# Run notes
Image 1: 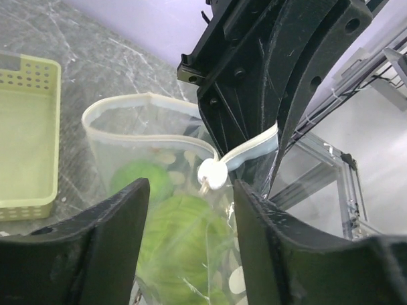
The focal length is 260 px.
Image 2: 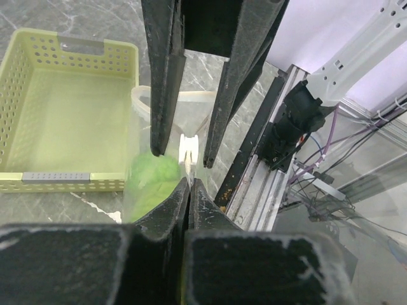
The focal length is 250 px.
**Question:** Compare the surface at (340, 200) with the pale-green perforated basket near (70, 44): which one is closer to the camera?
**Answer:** the pale-green perforated basket near (70, 44)

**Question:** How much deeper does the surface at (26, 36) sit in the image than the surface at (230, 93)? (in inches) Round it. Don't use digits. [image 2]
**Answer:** thirteen inches

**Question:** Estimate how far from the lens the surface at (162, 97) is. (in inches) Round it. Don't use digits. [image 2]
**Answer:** four inches

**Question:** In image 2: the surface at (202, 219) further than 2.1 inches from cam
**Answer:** yes

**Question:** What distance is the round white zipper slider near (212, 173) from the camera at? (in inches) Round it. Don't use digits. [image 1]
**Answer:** five inches

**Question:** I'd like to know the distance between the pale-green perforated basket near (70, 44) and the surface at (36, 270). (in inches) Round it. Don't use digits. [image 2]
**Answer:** twenty-one inches

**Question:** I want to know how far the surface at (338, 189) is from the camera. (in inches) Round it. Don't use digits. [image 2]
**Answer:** forty-three inches

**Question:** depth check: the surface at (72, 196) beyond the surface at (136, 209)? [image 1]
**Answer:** yes

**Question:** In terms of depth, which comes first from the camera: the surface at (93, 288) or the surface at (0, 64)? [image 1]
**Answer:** the surface at (93, 288)

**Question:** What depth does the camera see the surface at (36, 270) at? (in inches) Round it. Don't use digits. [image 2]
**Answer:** one inch

